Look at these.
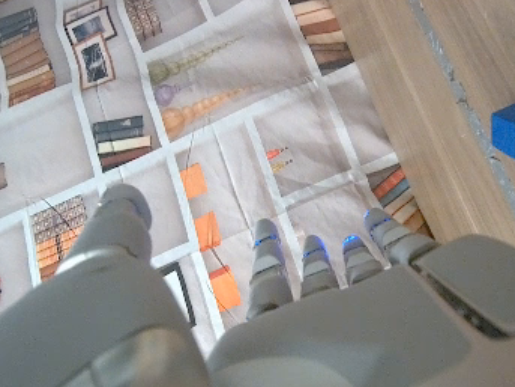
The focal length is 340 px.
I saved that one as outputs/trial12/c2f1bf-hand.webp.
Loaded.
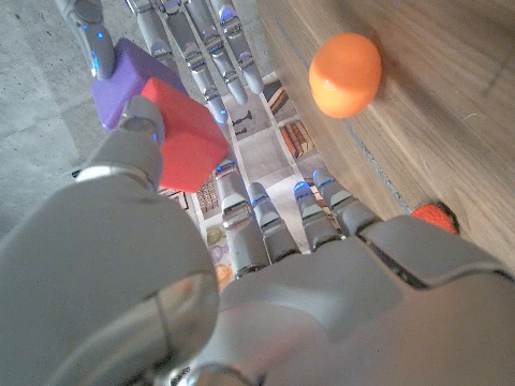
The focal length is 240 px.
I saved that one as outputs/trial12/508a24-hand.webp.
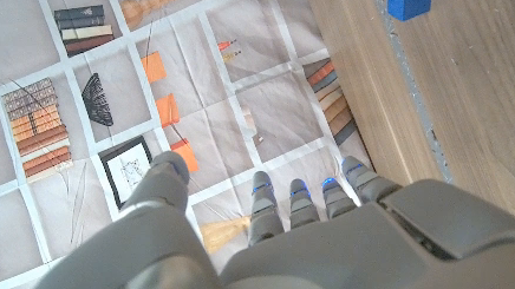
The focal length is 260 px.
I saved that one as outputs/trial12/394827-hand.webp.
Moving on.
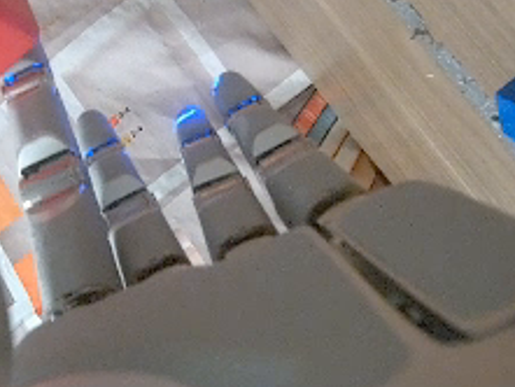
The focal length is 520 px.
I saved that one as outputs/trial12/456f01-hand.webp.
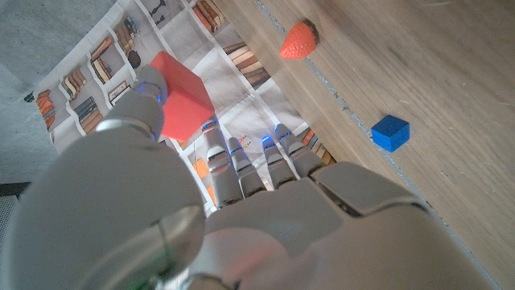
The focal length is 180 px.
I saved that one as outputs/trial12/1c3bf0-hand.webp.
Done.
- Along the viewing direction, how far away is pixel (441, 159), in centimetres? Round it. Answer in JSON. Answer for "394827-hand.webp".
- {"result_cm": 26}
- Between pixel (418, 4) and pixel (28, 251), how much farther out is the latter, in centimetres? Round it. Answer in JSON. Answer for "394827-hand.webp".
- {"result_cm": 38}
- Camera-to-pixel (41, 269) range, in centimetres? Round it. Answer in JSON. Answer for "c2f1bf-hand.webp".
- {"result_cm": 66}
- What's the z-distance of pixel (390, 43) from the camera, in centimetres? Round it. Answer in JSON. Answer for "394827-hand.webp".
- {"result_cm": 29}
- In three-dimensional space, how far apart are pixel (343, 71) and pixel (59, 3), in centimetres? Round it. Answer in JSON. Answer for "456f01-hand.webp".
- {"result_cm": 33}
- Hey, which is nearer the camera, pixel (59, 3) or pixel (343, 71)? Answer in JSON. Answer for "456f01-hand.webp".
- {"result": "pixel (343, 71)"}
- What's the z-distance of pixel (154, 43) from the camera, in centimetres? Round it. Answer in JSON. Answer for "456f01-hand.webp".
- {"result_cm": 56}
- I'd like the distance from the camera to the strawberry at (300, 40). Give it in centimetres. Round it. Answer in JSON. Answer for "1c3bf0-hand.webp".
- {"result_cm": 24}
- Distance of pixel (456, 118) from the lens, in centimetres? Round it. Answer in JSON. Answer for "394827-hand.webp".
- {"result_cm": 22}
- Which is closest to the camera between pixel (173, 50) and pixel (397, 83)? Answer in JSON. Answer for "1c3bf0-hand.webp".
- {"result": "pixel (397, 83)"}
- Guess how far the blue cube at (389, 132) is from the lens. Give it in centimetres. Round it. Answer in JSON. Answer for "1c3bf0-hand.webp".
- {"result_cm": 20}
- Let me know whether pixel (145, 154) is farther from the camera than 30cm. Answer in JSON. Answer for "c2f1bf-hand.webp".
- {"result": true}
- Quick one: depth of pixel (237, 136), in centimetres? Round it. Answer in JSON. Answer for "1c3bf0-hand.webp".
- {"result_cm": 59}
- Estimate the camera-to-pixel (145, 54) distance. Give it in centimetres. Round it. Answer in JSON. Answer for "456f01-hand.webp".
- {"result_cm": 56}
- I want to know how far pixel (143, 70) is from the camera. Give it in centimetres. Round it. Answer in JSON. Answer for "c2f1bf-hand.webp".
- {"result_cm": 72}
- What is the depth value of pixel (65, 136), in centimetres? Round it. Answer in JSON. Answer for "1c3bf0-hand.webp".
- {"result_cm": 72}
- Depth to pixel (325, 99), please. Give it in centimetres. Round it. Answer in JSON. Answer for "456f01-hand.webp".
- {"result_cm": 55}
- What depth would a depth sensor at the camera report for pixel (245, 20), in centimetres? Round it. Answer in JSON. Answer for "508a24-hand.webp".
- {"result_cm": 79}
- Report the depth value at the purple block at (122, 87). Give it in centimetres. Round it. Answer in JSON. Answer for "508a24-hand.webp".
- {"result_cm": 15}
